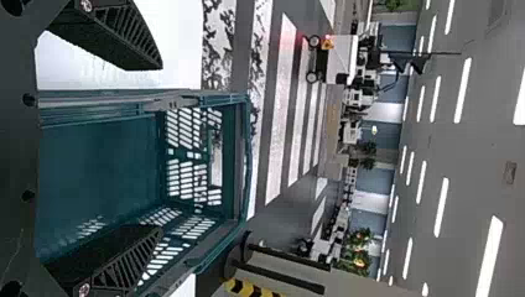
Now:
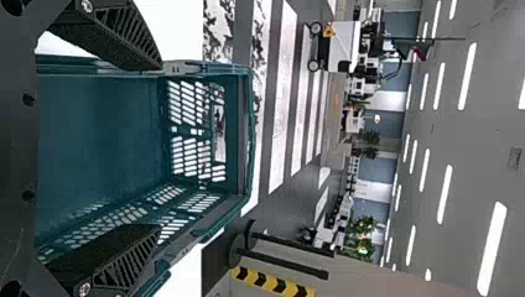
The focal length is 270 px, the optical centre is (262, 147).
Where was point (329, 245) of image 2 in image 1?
[326, 257]
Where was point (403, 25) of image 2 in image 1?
[400, 38]
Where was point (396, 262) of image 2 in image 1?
[393, 275]
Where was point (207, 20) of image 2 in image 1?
[207, 33]
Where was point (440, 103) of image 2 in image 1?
[436, 115]
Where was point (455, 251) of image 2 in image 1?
[452, 265]
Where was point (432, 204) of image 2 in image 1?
[429, 217]
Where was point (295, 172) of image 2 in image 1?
[292, 182]
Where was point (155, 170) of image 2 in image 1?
[150, 192]
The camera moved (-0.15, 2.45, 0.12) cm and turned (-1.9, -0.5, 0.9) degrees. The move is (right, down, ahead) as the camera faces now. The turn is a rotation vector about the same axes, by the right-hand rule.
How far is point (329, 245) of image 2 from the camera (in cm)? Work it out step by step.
Same point in image 1: (326, 257)
Lens distortion: small
Corrected for the turn = (326, 257) rotated by (1.9, 0.5, -0.9) degrees = (329, 246)
Parallax in y = 246 − 245 = 1 px, too small to triangulate
Depth by eye ≈ 552.3 cm
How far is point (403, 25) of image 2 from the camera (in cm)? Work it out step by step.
Same point in image 1: (400, 38)
Lens distortion: small
Corrected for the turn = (400, 38) rotated by (1.9, 0.5, -0.9) degrees = (403, 25)
Parallax in x = 403 − 403 = 0 px, too small to triangulate
Depth by eye ≈ 1205.3 cm
